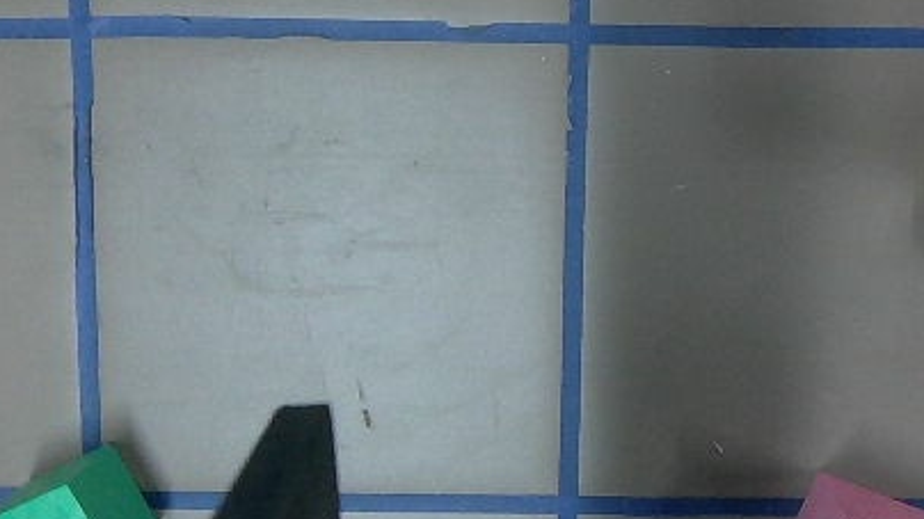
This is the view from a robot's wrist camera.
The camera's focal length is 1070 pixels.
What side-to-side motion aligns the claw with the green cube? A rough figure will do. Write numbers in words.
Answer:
Left by twenty-four centimetres.
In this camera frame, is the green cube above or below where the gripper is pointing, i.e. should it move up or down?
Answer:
Down.
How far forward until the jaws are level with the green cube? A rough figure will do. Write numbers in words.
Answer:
Twenty-nine centimetres.
